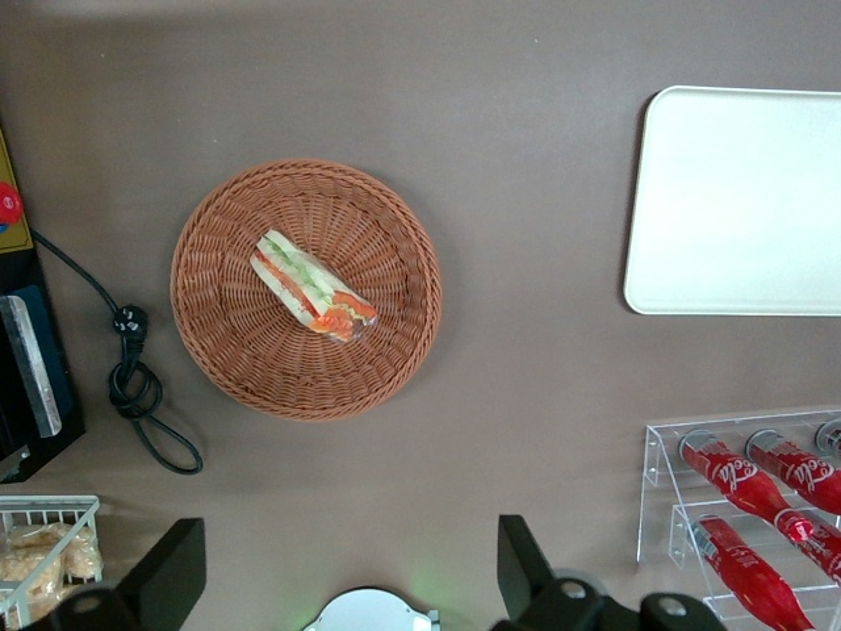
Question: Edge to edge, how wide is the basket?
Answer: About 29.1 cm.

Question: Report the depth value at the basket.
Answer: About 58.6 cm.

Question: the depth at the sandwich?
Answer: About 54.4 cm.

